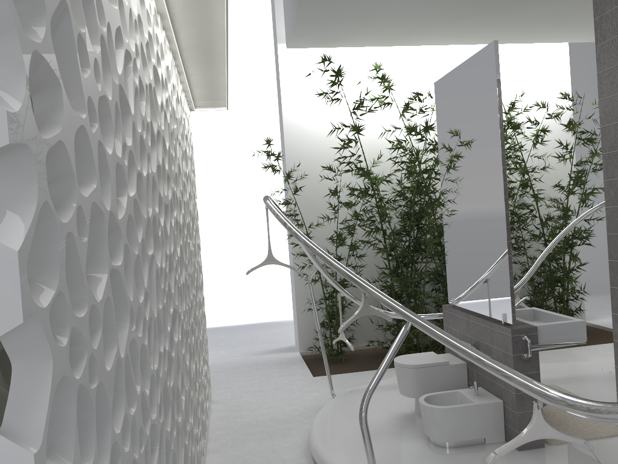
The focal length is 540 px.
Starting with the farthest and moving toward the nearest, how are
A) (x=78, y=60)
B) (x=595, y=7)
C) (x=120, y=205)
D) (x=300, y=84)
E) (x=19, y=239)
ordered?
(x=300, y=84)
(x=595, y=7)
(x=120, y=205)
(x=78, y=60)
(x=19, y=239)

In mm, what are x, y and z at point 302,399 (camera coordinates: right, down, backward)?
(-72, 1744, -5573)

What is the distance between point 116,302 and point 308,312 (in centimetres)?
619

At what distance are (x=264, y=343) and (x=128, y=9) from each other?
22.6 ft

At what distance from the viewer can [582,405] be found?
1.64 meters

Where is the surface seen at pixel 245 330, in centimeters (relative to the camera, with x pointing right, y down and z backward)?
(-114, 175, -956)

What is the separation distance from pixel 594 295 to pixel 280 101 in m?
7.47

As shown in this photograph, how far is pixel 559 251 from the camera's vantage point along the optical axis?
726 cm

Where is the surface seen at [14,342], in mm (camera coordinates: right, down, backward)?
(-462, 172, -838)

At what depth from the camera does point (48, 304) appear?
898mm

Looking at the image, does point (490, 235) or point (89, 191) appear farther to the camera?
point (490, 235)

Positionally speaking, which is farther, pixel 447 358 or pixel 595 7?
pixel 447 358

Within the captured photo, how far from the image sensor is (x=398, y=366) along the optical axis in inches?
176

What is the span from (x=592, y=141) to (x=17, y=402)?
300 inches

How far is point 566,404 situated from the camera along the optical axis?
1718mm

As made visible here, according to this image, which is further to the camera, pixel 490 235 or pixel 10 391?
pixel 490 235

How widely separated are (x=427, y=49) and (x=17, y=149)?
7.80 m

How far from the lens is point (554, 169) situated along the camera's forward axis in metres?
8.20

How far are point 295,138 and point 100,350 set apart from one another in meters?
6.58

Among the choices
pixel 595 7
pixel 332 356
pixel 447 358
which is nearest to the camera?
pixel 595 7

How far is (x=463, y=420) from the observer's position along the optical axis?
3818mm

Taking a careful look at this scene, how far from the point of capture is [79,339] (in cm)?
109

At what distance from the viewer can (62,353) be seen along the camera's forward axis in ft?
3.12
